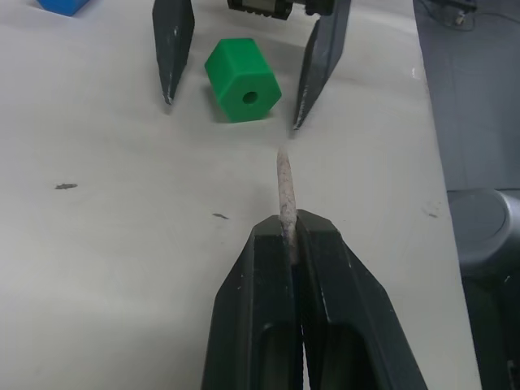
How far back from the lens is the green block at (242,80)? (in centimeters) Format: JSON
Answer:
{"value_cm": 14.3}
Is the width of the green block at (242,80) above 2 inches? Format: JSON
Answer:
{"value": false}
